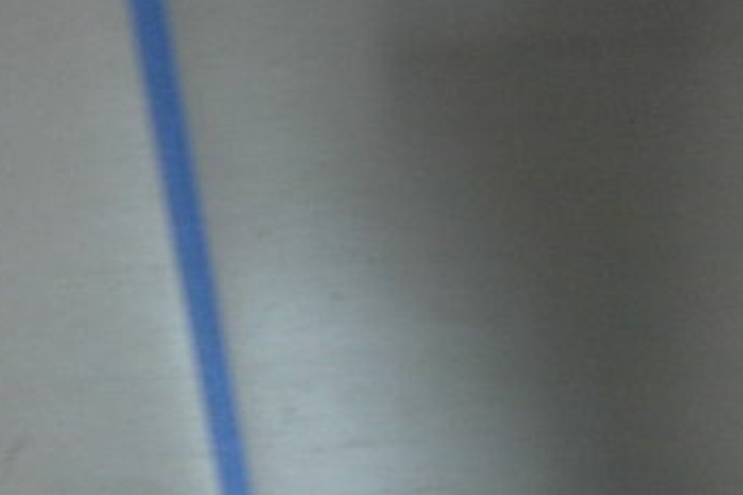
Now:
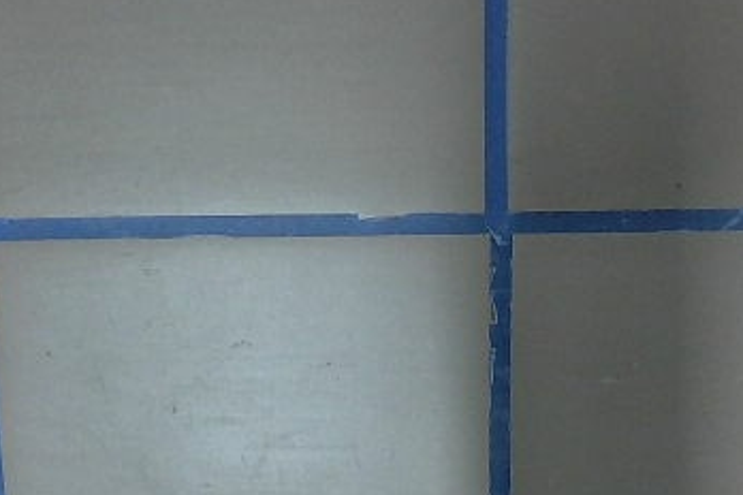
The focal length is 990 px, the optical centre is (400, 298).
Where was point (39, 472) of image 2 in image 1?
out of view
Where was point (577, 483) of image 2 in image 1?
out of view
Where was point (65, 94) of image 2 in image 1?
[379, 416]
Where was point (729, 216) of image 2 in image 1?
out of view
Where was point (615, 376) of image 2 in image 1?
out of view
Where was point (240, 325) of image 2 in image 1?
out of view
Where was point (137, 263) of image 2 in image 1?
out of view
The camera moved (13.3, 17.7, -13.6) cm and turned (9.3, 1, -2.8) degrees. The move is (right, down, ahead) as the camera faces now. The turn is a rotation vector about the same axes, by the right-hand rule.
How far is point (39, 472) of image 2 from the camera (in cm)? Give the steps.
Match in image 1: out of view, so can't triangulate
Depth ≈ 47.1 cm
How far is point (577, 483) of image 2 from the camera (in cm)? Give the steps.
Match in image 1: out of view, so can't triangulate
Depth ≈ 46.5 cm
